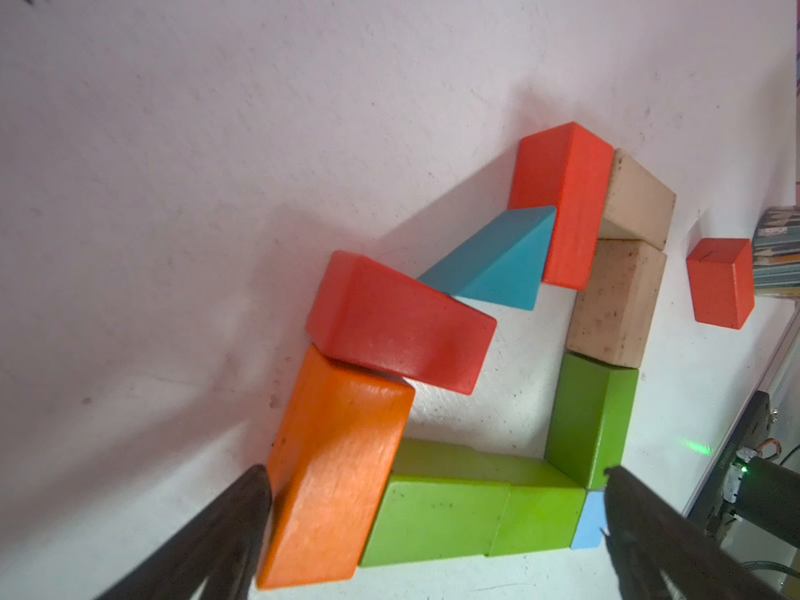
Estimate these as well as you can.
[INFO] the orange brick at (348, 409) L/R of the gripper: Left
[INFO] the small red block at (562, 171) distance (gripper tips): 0.115 m
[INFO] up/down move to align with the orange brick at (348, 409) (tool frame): Up 0.016 m
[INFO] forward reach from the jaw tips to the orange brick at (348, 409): 0.011 m
